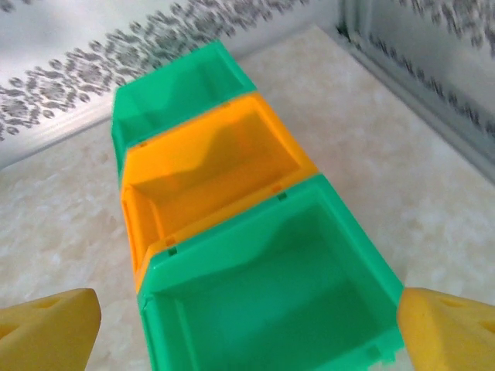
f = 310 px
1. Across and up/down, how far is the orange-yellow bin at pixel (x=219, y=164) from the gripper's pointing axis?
3.1 centimeters left and 5.0 centimeters down
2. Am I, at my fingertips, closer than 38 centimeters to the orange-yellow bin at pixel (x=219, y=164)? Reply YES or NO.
YES
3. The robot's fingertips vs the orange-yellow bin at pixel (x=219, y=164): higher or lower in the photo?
lower
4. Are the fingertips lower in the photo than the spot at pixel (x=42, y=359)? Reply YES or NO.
NO
